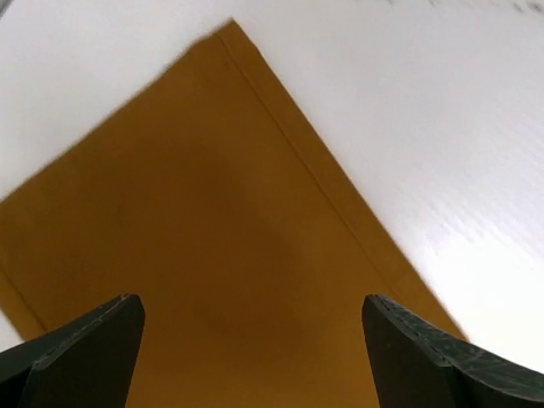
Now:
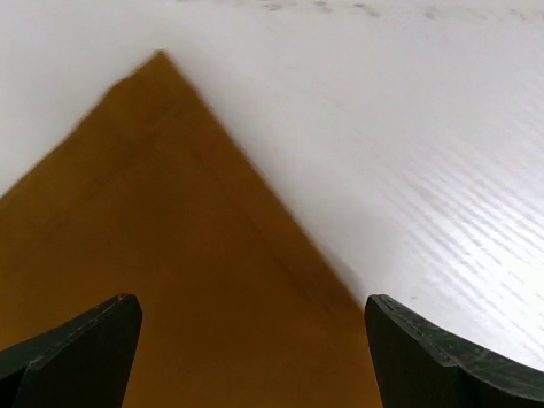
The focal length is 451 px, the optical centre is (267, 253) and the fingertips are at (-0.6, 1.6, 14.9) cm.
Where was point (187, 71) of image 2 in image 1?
[251, 34]
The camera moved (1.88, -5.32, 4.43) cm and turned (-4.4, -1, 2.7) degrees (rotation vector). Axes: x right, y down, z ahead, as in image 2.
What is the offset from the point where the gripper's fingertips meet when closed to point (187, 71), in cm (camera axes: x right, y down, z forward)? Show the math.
Same point in image 1: (251, 34)
Lens distortion: small
Corrected for the turn = (251, 34) rotated by (4.4, 1, -2.7) degrees = (247, -9)
Disparity in y = -9 − 71 = -80 px
Pixels from centre = -9 − 253 = -262 px
Depth = (focal length × move down − pixels from centre × move ahead) / disparity = (451 × (-5.32) − (-262) × 4.43) / (-80) = (-2399.32 − (-1160.66)) / (-80) = -1238.66 / (-80) = 15.5 cm
Right of the camera = (x − centre x) × depth / focal length = (187 − 267) × 15.5 / 451 = -2.7 cm
Down from the camera = (y − centre y) × depth / focal length = (71 − 253) × 15.5 / 451 = -6.3 cm
Offset = (right, down, depth) − fingertips = (-2.7, -6.3, 15.5) − (-0.6, 1.6, 14.9) = (-2.1, -7.9, 0.6) cm
Between the fingers? no
